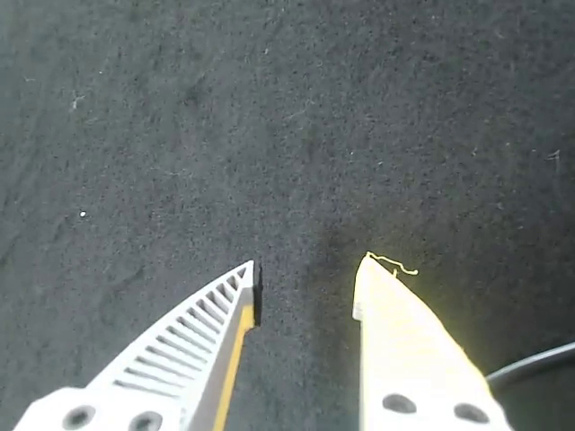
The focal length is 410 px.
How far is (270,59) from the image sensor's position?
16.3cm

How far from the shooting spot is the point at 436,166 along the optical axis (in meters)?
0.142

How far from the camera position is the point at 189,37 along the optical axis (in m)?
0.174

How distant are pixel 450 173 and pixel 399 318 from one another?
0.210 feet

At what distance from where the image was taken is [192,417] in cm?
7.3

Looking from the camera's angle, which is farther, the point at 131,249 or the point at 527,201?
the point at 131,249

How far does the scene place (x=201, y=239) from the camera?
16.1 cm

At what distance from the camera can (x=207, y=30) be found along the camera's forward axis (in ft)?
0.563

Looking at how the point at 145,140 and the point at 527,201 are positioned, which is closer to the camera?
the point at 527,201

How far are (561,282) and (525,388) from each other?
1.37 inches

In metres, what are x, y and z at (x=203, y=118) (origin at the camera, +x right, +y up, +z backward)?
(-0.030, 0.038, -0.167)

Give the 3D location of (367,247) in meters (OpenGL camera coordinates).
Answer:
(0.032, -0.013, -0.144)

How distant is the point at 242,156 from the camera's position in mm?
161

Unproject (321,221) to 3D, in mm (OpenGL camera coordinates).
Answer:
(16, -4, -149)

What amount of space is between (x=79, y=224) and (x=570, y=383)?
0.616 feet

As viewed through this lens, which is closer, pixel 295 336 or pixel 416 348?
pixel 416 348

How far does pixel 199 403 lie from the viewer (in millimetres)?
77

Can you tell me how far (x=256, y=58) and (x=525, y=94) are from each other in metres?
0.098

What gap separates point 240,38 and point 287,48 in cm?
2.1

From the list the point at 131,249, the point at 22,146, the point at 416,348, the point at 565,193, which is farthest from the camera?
the point at 22,146

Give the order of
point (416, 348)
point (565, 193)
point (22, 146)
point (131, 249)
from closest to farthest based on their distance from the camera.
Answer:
point (416, 348)
point (565, 193)
point (131, 249)
point (22, 146)

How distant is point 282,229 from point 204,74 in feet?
0.240

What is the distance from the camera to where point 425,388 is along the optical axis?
3.05 inches
